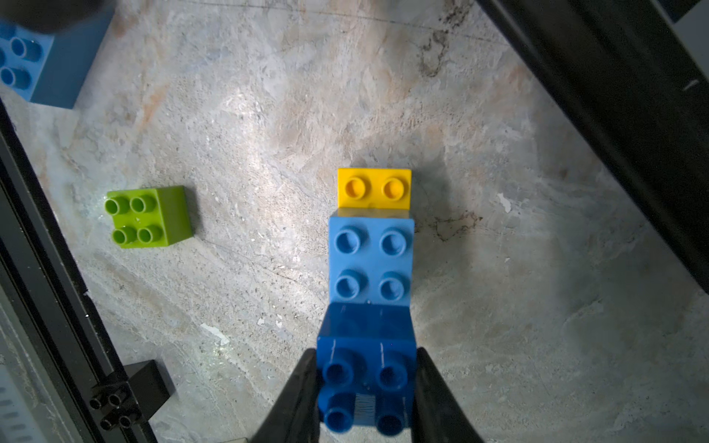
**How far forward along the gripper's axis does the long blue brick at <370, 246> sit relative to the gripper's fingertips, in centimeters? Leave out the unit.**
2.1

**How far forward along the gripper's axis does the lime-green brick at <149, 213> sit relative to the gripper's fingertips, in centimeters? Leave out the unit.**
6.6

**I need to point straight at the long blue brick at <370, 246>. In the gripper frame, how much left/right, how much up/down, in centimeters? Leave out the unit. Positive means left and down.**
-0.3, -3.5

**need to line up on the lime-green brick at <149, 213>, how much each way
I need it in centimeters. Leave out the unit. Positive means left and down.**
12.4, -2.6

